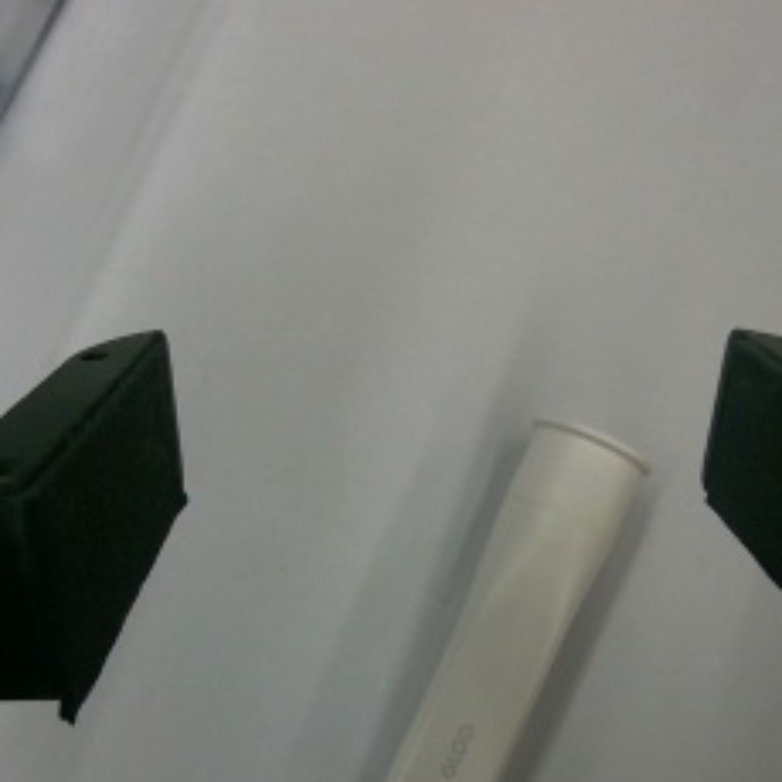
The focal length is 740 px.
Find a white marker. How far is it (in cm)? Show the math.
Location: (515, 640)
Endpoints: (460, 613), (560, 656)
Apparent size = sqrt((560 - 460)^2 + (656 - 613)^2) = 109 px
True size: about 2.1 cm
Depth = focal length * true size / apparent size = 740 * 2.1 / 109 = 14.3 cm
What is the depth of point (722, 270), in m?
0.177
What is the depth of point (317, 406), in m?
0.177
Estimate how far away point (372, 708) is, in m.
0.160
